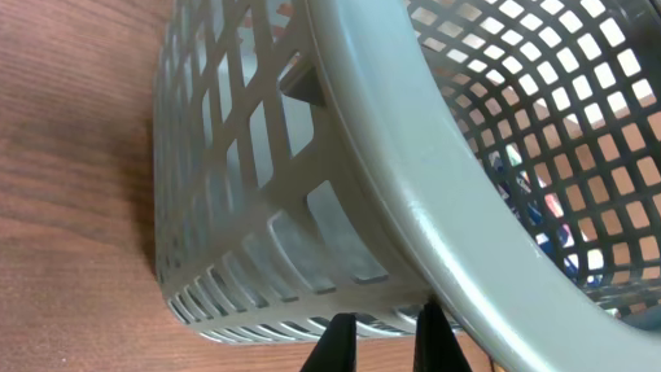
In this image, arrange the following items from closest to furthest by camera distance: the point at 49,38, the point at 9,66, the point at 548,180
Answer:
the point at 9,66
the point at 49,38
the point at 548,180

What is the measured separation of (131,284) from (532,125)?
1.136 ft

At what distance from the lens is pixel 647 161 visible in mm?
295

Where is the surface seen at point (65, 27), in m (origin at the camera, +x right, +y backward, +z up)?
(-0.196, -0.326, 0.118)

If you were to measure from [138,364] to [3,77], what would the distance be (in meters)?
0.21

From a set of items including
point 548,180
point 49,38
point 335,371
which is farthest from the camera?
point 548,180

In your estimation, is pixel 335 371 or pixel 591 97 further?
pixel 591 97

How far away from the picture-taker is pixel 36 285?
0.834ft

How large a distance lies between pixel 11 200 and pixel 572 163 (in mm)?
399

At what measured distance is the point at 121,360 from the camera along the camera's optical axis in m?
0.26

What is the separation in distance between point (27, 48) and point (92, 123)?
65 millimetres

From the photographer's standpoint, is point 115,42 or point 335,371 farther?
point 115,42

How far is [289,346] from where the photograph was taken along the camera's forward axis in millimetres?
326

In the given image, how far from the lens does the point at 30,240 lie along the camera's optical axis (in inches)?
10.27

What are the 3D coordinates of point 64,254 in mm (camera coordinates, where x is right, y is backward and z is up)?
(-162, -268, -42)

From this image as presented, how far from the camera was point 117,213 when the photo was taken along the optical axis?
29.4 cm

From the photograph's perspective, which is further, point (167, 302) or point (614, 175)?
point (614, 175)

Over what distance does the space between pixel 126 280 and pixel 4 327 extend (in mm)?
63

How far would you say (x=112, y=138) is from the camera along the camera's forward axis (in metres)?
0.31

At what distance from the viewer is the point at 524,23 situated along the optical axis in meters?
0.35

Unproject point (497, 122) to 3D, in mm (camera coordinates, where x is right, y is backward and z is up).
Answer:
(161, -394, 61)

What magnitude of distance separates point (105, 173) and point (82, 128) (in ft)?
0.12

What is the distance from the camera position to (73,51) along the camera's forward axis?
32.3 cm
